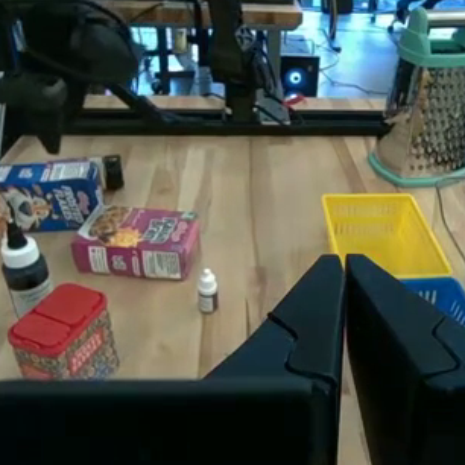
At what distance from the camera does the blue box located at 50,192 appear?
559 mm
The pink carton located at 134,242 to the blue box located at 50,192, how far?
130 mm
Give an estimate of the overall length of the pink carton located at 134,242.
126 mm
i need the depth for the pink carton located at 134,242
516 mm
